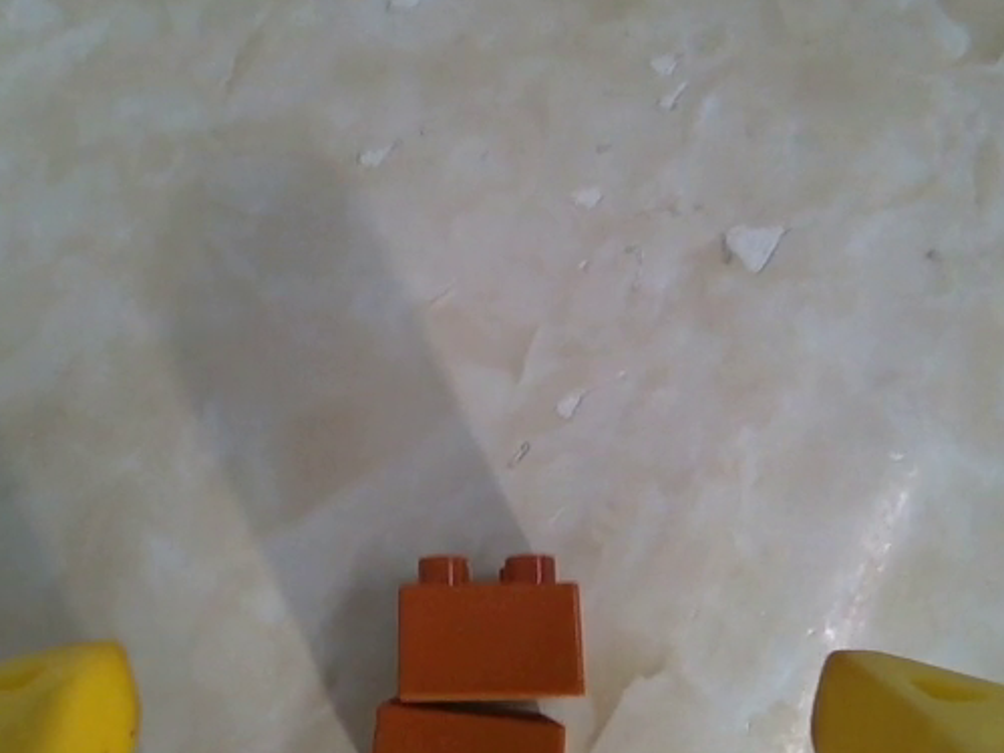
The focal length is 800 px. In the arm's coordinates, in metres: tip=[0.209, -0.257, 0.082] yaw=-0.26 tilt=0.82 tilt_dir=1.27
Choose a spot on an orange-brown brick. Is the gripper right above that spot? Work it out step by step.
Orange-brown brick: pixel (477, 643)
Spot straight below the gripper: (462, 691)
Gap right in the picture ≈ 0.002 m
Gap up in the picture ≈ 0.008 m
Picture right, in the arm's axes = (cos(yaw), sin(yaw)) = (cos(-0.26), sin(-0.26)) = (0.966, -0.257)
Picture up, in the arm's axes = (-sin(yaw), cos(yaw)) = (0.257, 0.966)
Move = gap right × picture right + gap up × picture up = 0.002 × (0.966, -0.257) + 0.008 × (0.257, 0.966) = (0.004, 0.007) m
New position = tip + move = (0.209, -0.257) + (0.004, 0.007) = (0.213, -0.250) m
Distance to move = √(0.004² + 0.007²) = 0.008 m
Lined up (within 0.02 m)? 0.008 < 0.02, so yes
